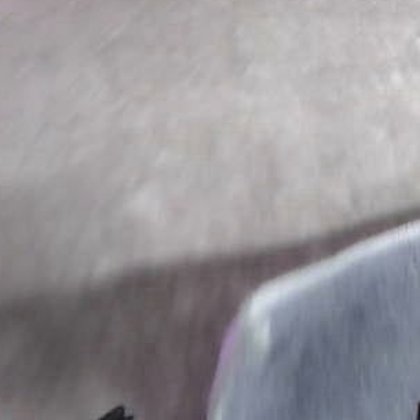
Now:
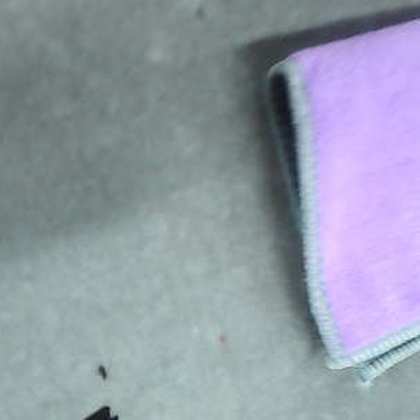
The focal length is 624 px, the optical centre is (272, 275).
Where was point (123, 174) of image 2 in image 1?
out of view
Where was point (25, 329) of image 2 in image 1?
out of view
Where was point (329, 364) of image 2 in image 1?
out of view
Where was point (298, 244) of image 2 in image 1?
out of view
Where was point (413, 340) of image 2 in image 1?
out of view
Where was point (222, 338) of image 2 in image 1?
out of view
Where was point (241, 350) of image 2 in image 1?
out of view
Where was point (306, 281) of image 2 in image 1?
out of view
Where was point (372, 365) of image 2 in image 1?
out of view
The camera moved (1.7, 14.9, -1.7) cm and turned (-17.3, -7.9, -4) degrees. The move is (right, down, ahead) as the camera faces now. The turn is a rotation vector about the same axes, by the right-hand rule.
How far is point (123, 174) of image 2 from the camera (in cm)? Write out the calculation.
Same point in image 1: out of view, so can't triangulate
Depth ≈ 20.7 cm
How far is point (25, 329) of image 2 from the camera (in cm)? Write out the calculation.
Same point in image 1: out of view, so can't triangulate
Depth ≈ 20.1 cm
